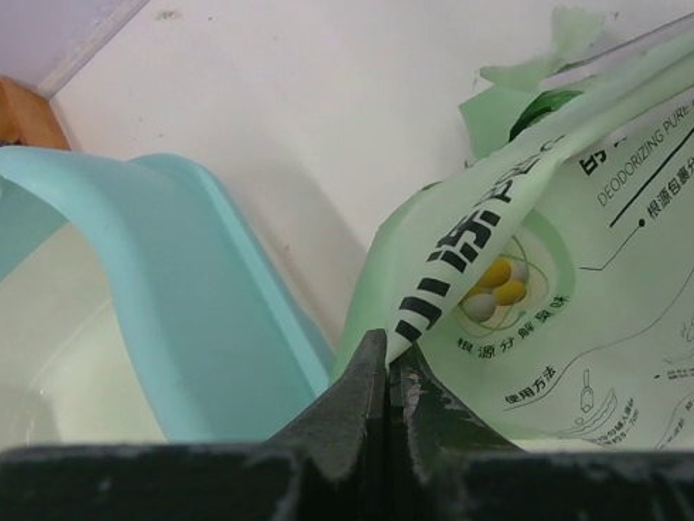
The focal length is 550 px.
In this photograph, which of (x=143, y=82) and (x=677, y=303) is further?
(x=143, y=82)

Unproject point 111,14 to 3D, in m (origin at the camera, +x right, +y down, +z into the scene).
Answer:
(-0.225, -0.235, 0.552)

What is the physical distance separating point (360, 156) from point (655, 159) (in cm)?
26.2

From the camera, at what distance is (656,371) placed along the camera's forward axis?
16.6cm

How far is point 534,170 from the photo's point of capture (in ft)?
0.413

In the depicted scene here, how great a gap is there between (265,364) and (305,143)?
0.214 m

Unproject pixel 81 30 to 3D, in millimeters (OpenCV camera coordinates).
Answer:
(-254, -221, 556)

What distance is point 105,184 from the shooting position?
0.906 ft

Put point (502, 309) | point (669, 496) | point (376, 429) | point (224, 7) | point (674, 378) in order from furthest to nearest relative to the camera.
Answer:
point (224, 7) → point (674, 378) → point (502, 309) → point (376, 429) → point (669, 496)

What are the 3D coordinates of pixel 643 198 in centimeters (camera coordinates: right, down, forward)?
(8.3, -1.7, 14.7)

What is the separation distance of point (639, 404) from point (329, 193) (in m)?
0.270

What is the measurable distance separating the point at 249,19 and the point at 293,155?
0.145 meters

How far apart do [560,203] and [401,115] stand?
0.859 feet

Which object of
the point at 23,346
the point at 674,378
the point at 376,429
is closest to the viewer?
the point at 376,429

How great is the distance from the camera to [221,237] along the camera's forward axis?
0.304 metres

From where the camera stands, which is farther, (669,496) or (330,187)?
(330,187)

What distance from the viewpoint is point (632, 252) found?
5.83 inches

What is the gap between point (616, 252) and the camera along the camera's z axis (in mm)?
146

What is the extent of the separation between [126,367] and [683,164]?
1.348 feet

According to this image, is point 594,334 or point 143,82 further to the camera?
point 143,82

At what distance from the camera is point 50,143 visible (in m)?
0.532

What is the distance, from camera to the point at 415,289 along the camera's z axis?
124mm

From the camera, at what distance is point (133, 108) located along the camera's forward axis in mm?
526
